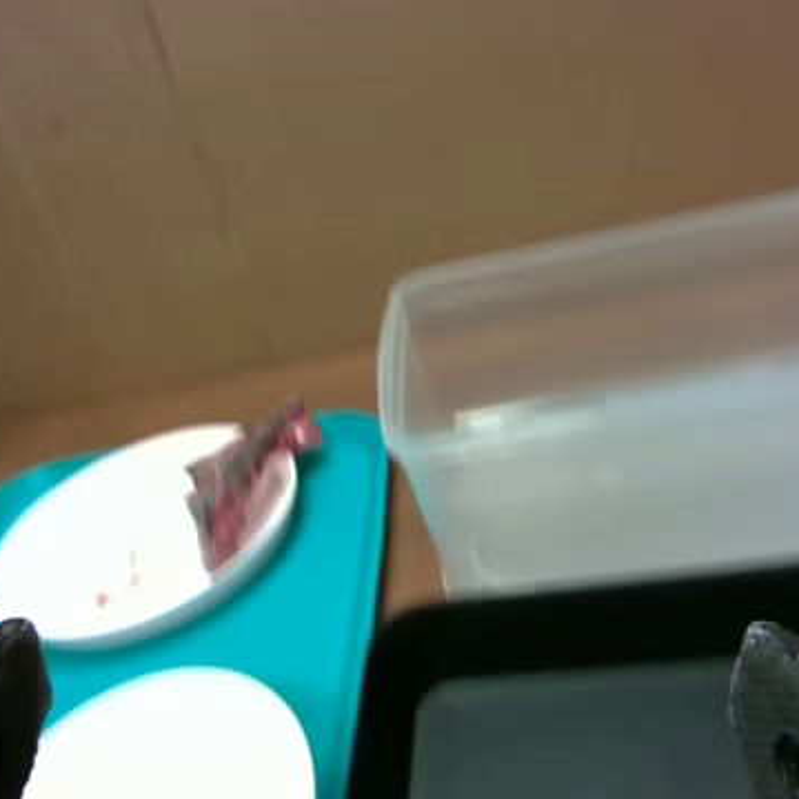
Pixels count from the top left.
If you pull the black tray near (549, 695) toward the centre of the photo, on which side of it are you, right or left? left
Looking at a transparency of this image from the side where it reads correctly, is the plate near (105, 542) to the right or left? left
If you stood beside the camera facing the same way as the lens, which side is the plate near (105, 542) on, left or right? left
